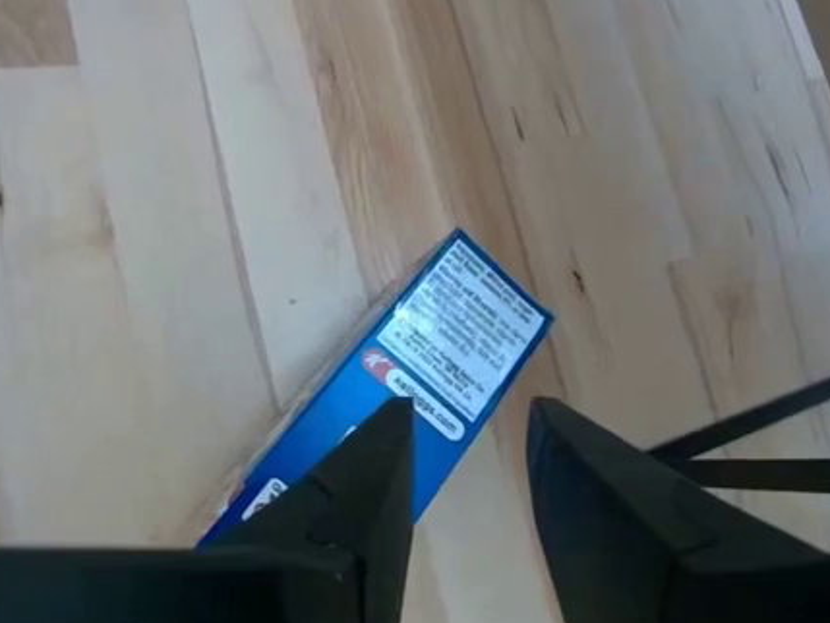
Q1. fingertips—the box at (447, 345) distance?
Options: 0.150 m | 0.074 m | 0.306 m
A1. 0.074 m

